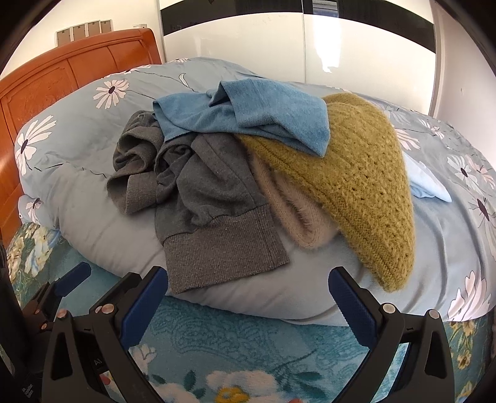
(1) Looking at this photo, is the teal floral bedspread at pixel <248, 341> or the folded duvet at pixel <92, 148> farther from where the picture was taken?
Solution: It would be the folded duvet.
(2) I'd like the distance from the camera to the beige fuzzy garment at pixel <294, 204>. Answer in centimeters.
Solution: Roughly 14.0 centimeters from the viewpoint.
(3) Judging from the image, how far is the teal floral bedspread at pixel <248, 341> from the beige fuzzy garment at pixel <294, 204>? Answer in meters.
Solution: I'd say 0.136 meters.
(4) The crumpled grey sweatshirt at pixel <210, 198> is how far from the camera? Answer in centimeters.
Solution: 16.1 centimeters, roughly.
